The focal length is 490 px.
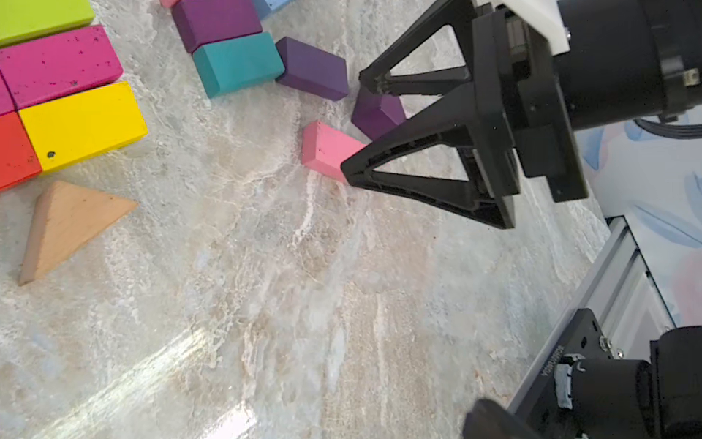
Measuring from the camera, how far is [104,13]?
24.9 centimetres

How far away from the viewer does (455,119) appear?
0.220 m

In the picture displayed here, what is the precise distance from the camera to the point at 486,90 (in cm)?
21.6

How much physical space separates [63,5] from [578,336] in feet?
1.734

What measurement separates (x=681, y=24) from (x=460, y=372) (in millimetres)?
279

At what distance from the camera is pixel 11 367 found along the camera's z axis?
0.639 feet

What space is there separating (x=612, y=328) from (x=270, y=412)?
0.466 metres

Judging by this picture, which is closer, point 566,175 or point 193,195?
point 566,175

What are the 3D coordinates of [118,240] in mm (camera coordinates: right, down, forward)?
(-120, 11, 238)

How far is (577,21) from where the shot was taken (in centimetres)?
23.0

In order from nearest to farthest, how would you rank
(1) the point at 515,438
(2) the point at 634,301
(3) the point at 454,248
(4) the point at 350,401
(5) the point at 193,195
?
(1) the point at 515,438 → (5) the point at 193,195 → (4) the point at 350,401 → (3) the point at 454,248 → (2) the point at 634,301

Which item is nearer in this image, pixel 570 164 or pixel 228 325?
pixel 570 164

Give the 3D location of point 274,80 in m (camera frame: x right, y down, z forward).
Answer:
(-0.055, -0.092, 0.339)

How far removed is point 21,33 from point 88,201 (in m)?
0.087

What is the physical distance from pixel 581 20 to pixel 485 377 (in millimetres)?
294

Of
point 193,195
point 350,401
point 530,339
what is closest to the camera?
point 193,195

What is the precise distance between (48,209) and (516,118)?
7.94 inches

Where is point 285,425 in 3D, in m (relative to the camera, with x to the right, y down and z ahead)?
(-0.041, 0.108, 0.298)

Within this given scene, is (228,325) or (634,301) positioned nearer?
(228,325)

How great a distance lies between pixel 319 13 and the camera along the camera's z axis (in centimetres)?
39.1

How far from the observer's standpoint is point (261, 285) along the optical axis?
30.1 centimetres

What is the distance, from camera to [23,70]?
7.79 inches

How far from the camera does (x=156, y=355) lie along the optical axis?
245mm
